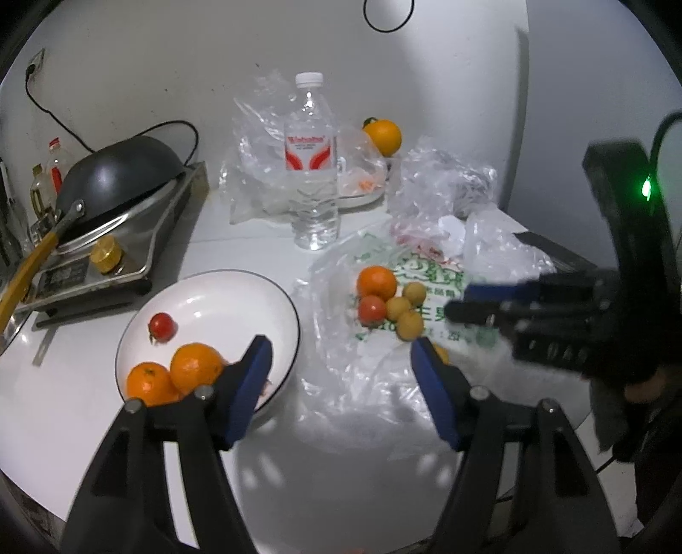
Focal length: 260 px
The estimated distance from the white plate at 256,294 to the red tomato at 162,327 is 0.101 m.
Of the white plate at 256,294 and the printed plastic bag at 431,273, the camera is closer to the white plate.
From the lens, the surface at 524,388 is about 0.175 m away.
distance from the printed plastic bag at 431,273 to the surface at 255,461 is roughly 0.274 m
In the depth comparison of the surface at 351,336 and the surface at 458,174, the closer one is the surface at 351,336.
